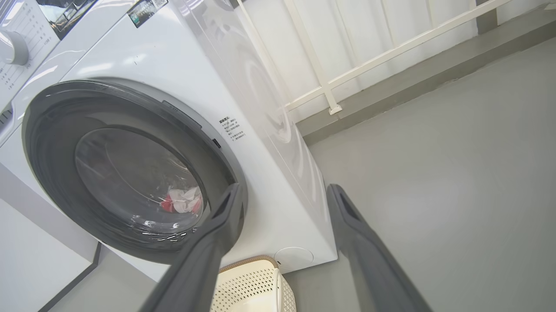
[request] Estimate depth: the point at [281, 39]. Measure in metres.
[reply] Approximately 1.065 m.
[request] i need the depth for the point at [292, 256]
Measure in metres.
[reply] 0.554 m.
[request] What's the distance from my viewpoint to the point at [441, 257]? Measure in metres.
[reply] I'd estimate 0.449 m.
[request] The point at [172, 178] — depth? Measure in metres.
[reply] About 0.561 m.
